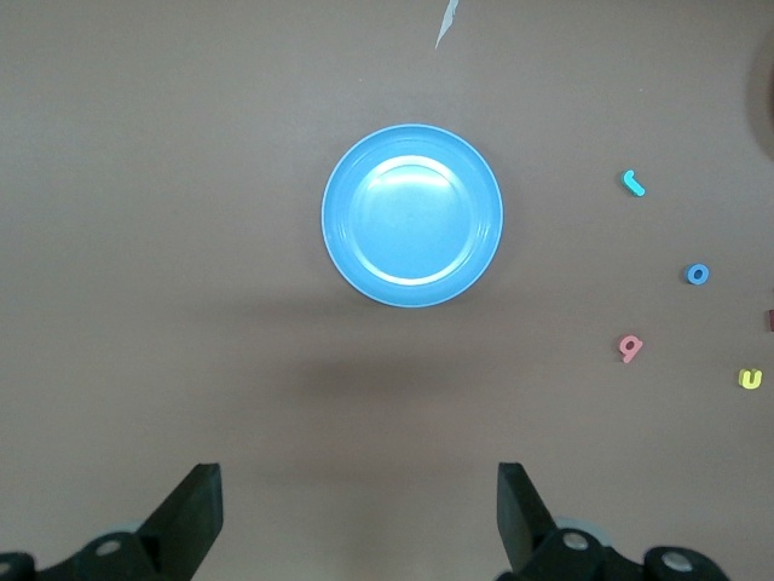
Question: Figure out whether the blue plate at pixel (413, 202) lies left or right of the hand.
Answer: Right, no doubt.

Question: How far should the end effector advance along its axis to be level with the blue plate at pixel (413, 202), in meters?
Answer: About 0.377 meters, forward only.

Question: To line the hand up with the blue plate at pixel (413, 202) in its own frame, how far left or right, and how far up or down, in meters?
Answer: Move the gripper 0.035 meters right and 0.134 meters up.

